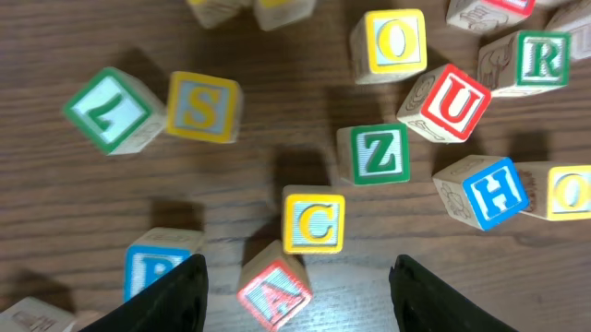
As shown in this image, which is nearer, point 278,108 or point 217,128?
point 217,128

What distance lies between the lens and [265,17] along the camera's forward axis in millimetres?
150

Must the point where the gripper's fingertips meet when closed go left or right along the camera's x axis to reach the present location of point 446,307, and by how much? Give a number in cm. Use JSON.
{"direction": "right", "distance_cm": 3.1}

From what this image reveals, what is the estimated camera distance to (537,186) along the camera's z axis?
16.7cm

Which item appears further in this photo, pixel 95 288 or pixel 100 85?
pixel 95 288

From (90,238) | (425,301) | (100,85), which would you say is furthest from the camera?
(90,238)

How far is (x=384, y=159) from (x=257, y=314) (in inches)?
3.96

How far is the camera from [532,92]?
0.554ft

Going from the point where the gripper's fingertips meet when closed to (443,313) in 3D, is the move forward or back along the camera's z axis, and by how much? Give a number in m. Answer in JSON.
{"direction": "back", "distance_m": 0.035}

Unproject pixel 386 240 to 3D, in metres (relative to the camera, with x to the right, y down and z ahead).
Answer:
(0.055, 0.046, 0.185)

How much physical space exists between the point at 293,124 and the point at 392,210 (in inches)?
3.18

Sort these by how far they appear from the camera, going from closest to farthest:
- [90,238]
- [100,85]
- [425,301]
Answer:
[425,301]
[100,85]
[90,238]

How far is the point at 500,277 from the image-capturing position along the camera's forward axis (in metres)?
0.195

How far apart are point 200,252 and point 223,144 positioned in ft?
0.205

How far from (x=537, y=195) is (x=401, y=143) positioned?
90 millimetres

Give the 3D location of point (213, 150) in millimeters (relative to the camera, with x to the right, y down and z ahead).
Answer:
(-48, -9, 172)

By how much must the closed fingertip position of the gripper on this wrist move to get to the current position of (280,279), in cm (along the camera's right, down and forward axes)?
(-0.8, 2.3, 5.4)

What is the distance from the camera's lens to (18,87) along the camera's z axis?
0.160 meters

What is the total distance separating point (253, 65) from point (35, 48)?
0.116m

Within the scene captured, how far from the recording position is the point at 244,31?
0.552 feet

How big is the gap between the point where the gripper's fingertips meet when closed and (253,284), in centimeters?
6.3

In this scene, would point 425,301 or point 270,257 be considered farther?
point 270,257

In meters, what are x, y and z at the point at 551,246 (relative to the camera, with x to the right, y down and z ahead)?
(0.168, 0.053, 0.196)

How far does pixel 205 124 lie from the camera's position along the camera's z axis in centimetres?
14.0

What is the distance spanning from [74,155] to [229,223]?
0.307 feet

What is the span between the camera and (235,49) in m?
0.168

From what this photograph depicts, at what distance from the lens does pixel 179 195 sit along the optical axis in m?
0.172
